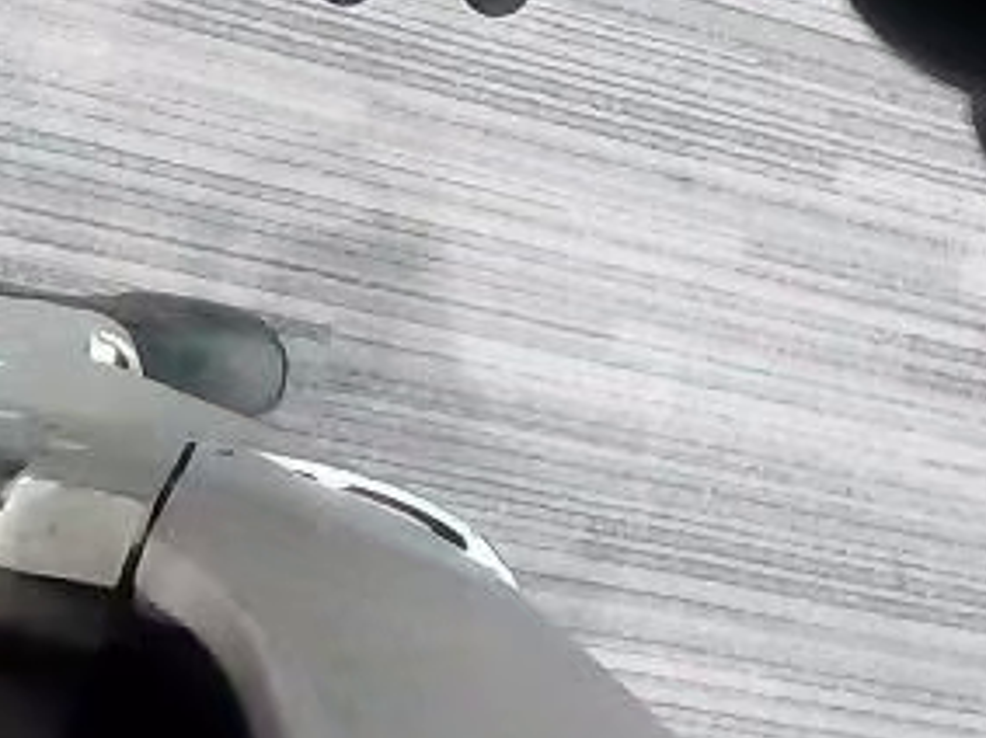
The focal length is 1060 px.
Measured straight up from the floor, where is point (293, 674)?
It's 44.8 cm up.

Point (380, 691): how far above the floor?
It's 45.4 cm up.

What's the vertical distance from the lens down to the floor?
It's 57.8 cm up.

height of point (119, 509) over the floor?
It's 40.3 cm up.

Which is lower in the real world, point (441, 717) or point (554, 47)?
It's point (554, 47).

